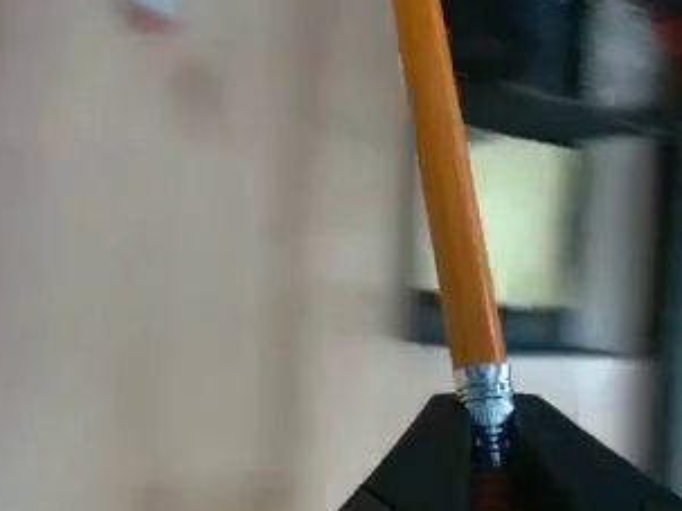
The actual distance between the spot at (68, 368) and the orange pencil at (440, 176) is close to 164 mm.
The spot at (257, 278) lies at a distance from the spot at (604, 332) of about 209 mm.
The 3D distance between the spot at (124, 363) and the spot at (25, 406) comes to 31 mm.
